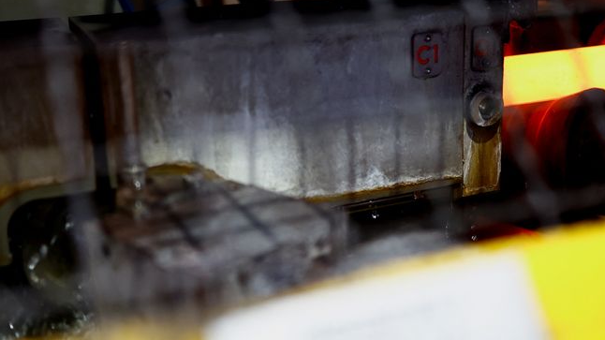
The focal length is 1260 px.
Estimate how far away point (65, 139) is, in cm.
132.8
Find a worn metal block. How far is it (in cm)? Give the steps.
Pixel: (310, 99)
Opposite edges: (104, 81), (497, 103)
Span in the image = √((497 − 104)² + (103 − 81)²) = 394 px
True span ≈ 44.5 cm
Distance from the camera = focal length × true span ÷ span in the image = 1260 × 44.5 ÷ 394 = 142.3 cm
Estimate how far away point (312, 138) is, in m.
1.44
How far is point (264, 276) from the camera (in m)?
1.15
